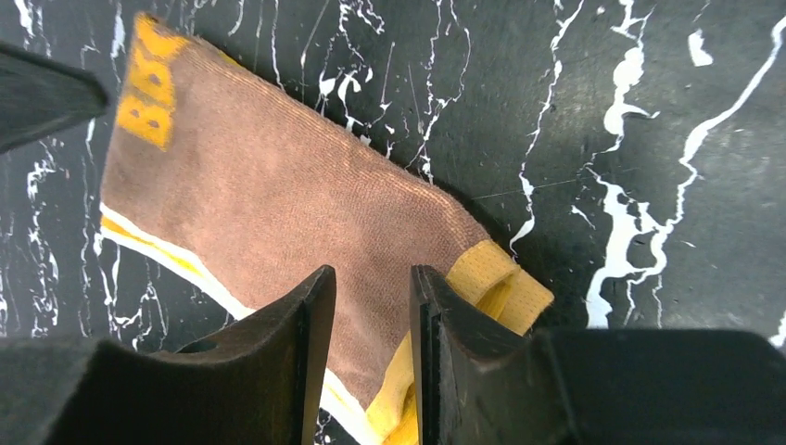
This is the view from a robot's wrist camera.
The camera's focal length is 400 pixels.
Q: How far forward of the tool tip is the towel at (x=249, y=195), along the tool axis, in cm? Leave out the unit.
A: 7.0
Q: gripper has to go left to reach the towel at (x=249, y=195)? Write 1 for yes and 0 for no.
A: 1
